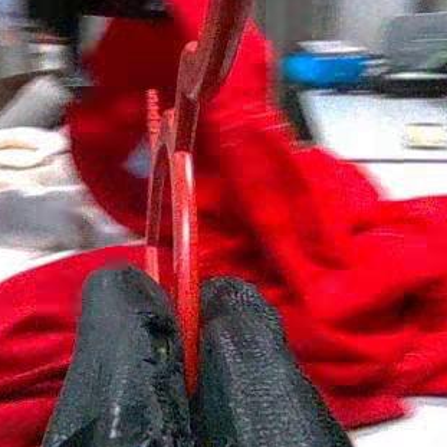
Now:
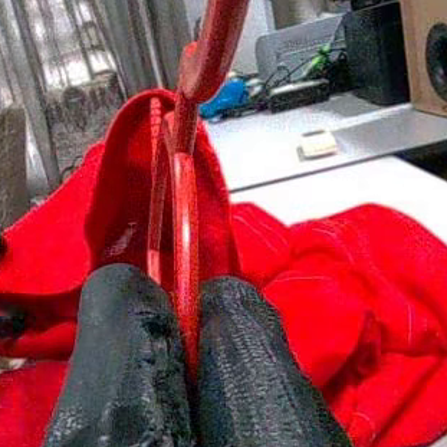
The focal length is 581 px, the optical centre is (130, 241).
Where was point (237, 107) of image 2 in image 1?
[352, 84]
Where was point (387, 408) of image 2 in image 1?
[442, 357]
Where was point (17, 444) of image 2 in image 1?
hidden
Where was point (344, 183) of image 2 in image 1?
[446, 177]
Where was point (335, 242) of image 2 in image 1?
[428, 218]
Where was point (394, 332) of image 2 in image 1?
out of view
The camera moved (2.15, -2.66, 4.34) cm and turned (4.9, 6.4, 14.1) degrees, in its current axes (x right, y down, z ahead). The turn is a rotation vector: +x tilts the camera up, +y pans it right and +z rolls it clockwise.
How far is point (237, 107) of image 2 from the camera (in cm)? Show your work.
In image 1: (352, 84)
Lens distortion: small
Corrected for the turn = (352, 84) rotated by (-4.9, -6.4, -14.1) degrees = (241, 101)
Shift in y = 101 - 107 = -6 px, too small to triangulate
Depth by eye ≈ 142.2 cm
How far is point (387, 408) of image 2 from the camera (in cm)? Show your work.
In image 1: (442, 357)
Lens distortion: small
Corrected for the turn = (442, 357) rotated by (-4.9, -6.4, -14.1) degrees = (391, 332)
Shift in y = 332 - 408 = -76 px
Pixels from centre = 332 - 241 = 91 px
Depth = (focal length · move down - pixels from centre · move ahead) / shift = (581 · (-2.66) - 91 · 4.34) / (-76) = (-1545.46 - 394.94) / (-76) = -1940.4 / (-76) = 25.5 cm
